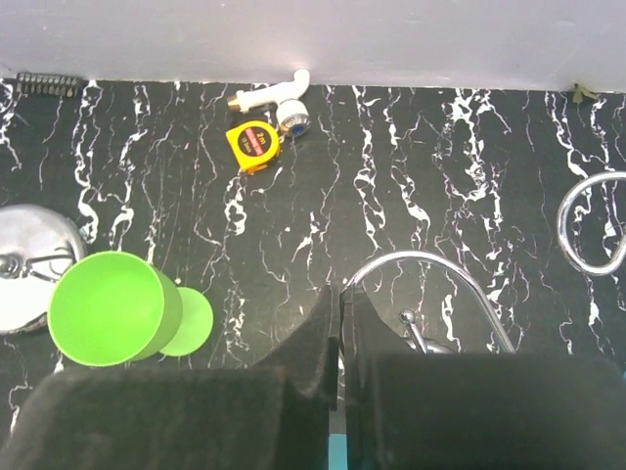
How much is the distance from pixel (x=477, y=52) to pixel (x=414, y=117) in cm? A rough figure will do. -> ~11 cm
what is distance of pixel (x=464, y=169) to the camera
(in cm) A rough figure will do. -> ~52 cm
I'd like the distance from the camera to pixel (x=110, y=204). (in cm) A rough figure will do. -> ~52 cm
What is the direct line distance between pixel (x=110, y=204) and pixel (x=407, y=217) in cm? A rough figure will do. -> ~35 cm
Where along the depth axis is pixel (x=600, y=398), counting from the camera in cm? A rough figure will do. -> ~3 cm
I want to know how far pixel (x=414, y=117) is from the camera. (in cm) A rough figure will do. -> ~54 cm
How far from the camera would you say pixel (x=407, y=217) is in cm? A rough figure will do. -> ~51 cm
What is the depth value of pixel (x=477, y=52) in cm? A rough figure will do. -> ~50 cm
